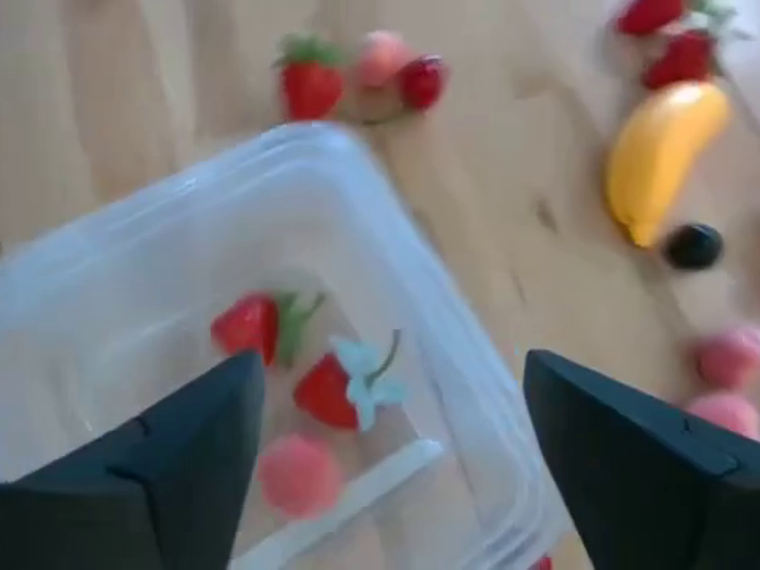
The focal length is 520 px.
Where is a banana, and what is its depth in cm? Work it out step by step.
Position in the image: (681, 117)
Edge pixels: (616, 221), (700, 83)
Size in the image = sqrt((700 - 616)**2 + (221 - 83)**2) = 162 px
Real size ~ 8.2 cm
Distance = focal length * real size / size in the image = 520 * 8.2 / 162 = 26.3 cm
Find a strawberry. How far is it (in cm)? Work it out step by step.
Position in the image: (311, 76)
Edge pixels: (281, 78), (342, 78)
Size in the image = 342 - 281 = 61 px
Real size ~ 3.0 cm
Distance = focal length * real size / size in the image = 520 * 3.0 / 61 = 25.6 cm
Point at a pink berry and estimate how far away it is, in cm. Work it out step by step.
Position in the image: (737, 355)
Edge pixels: (726, 331), (747, 384)
Size in the image = sqrt((747 - 726)**2 + (384 - 331)**2) = 57 px
Real size ~ 2.5 cm
Distance = focal length * real size / size in the image = 520 * 2.5 / 57 = 22.8 cm
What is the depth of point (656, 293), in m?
0.258
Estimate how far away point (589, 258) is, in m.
0.261
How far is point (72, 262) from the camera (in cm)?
18.3
